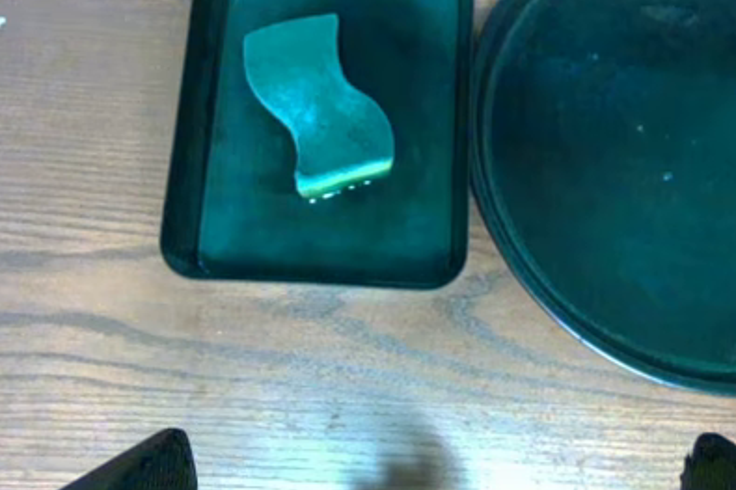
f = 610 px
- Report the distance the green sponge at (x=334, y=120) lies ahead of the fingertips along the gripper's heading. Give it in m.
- 0.318m more.
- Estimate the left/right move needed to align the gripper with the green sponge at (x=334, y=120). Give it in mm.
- Roughly 68mm to the left for the green sponge at (x=334, y=120).
